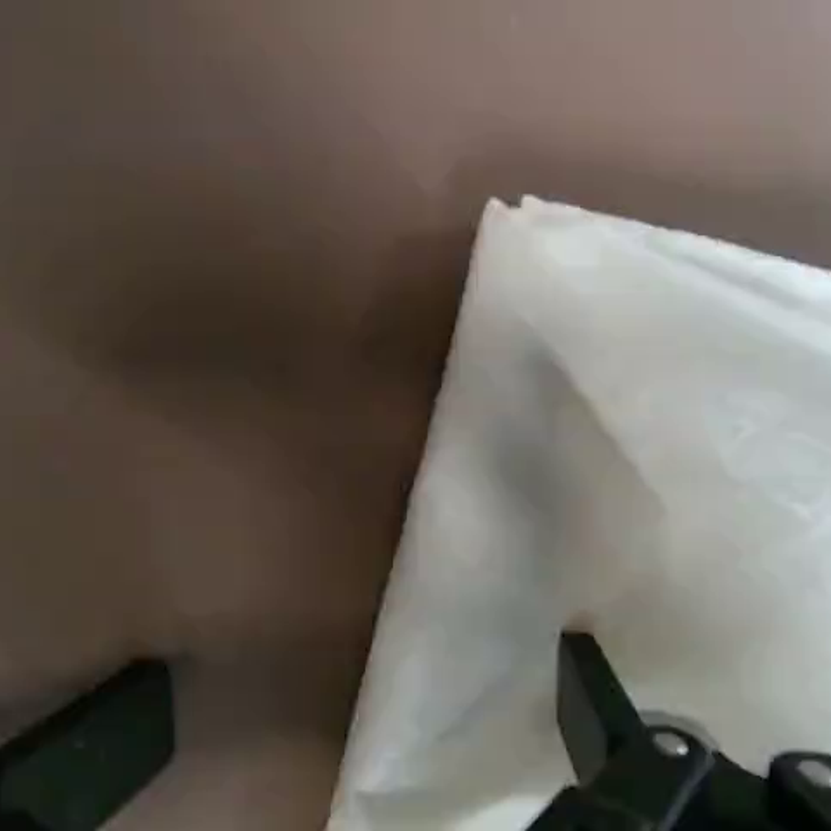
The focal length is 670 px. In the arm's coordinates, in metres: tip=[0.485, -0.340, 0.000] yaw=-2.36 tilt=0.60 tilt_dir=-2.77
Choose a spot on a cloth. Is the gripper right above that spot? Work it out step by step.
Cloth: at (689, 457)
Spot straight below the gripper: (367, 642)
Gap right in the picture ≈ 0.072 m
Gap up in the picture ≈ 0.040 m
Picture right, in the arm's axes = (cos(yaw), sin(yaw)) = (cos(-2.36), sin(-2.36)) = (-0.710, -0.704)
Picture up, in the arm's axes = (-sin(yaw), cos(yaw)) = (0.704, -0.710)
Move = gap right × picture right + gap up × picture up = 0.072 × (-0.710, -0.704) + 0.040 × (0.704, -0.710) = (-0.023, -0.079) m
Goal = tip + move = (0.485, -0.340) + (-0.023, -0.079) = (0.462, -0.419) m
Length of the move = √((-0.023)² + (-0.079)²) = 0.082 m
Lined up (within 0.02 m)? 0.082 ≥ 0.02, so no
